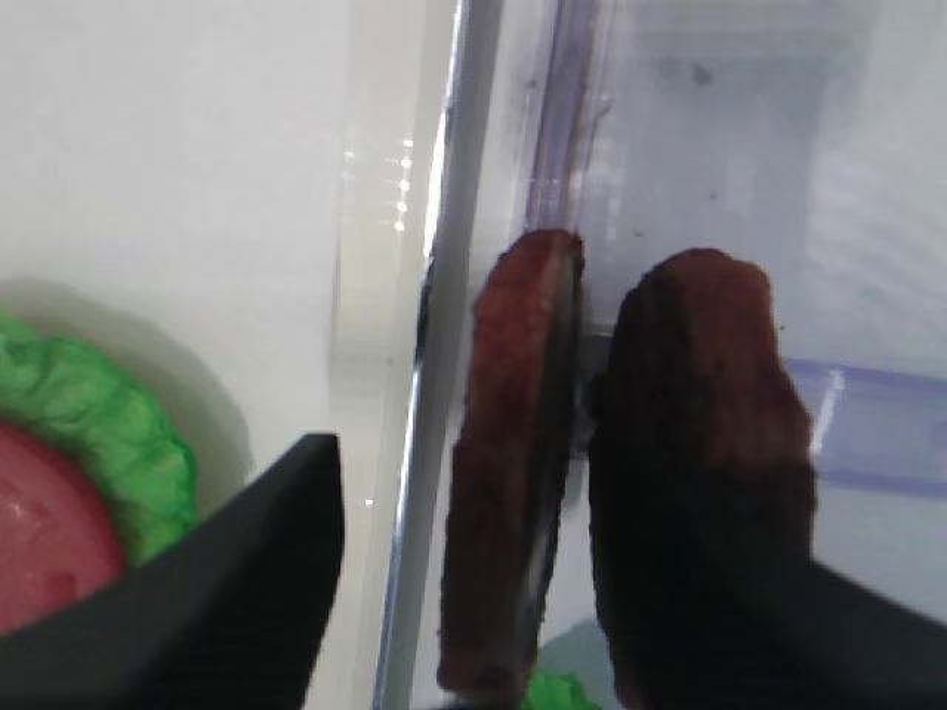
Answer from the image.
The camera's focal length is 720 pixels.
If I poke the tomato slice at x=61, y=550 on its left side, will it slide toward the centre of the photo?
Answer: Yes.
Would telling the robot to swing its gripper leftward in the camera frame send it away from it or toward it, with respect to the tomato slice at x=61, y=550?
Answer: Toward it.
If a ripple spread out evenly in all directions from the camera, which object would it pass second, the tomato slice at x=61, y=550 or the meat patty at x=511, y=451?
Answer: The tomato slice.
